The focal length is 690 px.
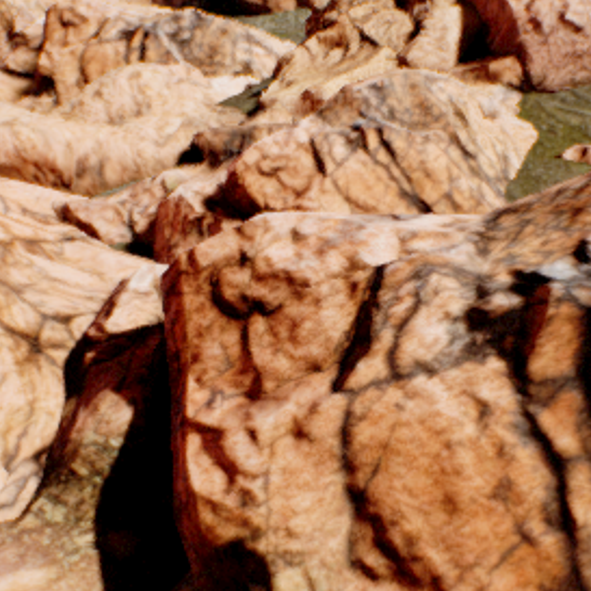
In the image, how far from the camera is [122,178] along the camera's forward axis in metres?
18.9

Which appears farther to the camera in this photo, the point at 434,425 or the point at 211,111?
the point at 211,111

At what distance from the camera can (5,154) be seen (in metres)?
18.0

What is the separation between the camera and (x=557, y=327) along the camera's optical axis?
7173mm

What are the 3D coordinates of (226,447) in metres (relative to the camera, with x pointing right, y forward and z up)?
(-0.81, 8.22, -1.81)

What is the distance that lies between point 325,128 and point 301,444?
8931mm

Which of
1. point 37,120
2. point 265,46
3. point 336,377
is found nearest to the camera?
point 336,377

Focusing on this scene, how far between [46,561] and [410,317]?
5.86m

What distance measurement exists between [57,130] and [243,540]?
45.9 ft

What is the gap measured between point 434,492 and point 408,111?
10.3m

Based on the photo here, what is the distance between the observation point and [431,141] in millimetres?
14893

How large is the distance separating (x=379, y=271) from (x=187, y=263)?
2.96m

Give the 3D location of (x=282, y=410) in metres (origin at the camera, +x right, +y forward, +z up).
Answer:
(-0.14, 8.14, -1.36)

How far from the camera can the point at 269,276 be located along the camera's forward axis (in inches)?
374

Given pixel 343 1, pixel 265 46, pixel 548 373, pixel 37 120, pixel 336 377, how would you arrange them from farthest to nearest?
pixel 265 46
pixel 343 1
pixel 37 120
pixel 336 377
pixel 548 373

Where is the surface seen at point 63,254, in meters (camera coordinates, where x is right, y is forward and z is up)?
(-5.11, 15.67, 0.89)

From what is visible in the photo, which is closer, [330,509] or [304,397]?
[330,509]

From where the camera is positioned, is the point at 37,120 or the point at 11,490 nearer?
the point at 11,490

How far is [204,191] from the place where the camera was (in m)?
16.0

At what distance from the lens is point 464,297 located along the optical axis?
8.01 metres

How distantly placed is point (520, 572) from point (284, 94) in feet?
51.5

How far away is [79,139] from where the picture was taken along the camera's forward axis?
18.5 metres

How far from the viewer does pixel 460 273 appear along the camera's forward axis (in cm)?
839
